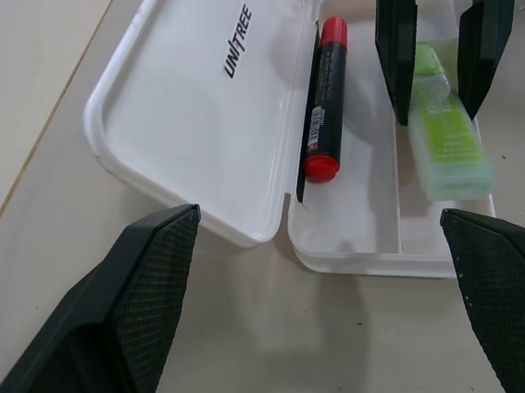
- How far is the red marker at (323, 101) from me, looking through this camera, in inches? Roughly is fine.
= 8
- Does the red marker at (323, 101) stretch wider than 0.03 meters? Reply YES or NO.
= NO.
